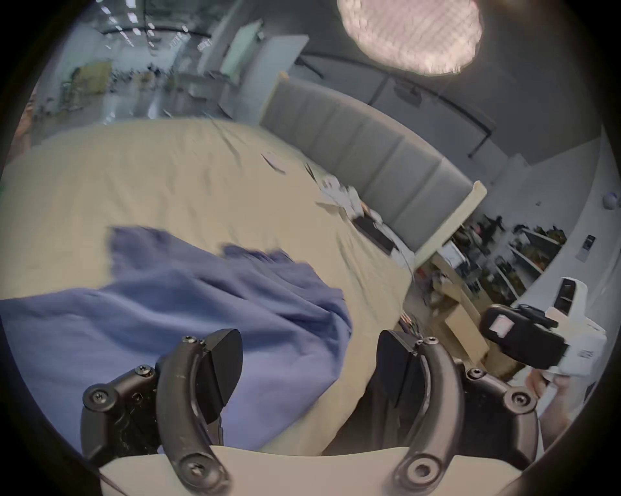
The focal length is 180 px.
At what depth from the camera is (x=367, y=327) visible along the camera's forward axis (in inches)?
11.45

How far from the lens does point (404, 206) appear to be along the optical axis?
24.67 inches

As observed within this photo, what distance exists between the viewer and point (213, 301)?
0.528 feet

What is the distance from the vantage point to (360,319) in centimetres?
29.9

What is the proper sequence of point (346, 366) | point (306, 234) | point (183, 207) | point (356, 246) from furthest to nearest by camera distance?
point (356, 246) → point (306, 234) → point (183, 207) → point (346, 366)

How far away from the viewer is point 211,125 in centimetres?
64.5

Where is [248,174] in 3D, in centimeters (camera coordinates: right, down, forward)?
(-17.0, -20.4, 45.8)

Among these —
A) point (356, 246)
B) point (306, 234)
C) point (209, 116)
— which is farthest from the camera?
point (209, 116)

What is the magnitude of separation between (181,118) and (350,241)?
3.052 ft

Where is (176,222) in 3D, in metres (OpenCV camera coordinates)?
(-0.215, -0.042, 0.243)

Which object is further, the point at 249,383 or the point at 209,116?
the point at 209,116

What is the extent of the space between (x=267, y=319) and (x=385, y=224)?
624 millimetres

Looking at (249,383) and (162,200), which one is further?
(162,200)

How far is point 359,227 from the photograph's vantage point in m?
0.546

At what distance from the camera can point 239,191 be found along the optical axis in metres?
0.382

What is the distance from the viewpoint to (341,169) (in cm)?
73.6

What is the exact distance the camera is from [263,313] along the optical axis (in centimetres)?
17.7

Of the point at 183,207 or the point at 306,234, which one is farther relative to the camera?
the point at 306,234

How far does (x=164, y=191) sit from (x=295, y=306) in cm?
32.1

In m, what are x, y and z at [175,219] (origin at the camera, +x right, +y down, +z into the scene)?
(-0.220, -0.048, 0.246)

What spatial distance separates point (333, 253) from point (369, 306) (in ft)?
0.443

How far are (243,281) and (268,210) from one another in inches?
8.80

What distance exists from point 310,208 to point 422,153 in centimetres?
46.9
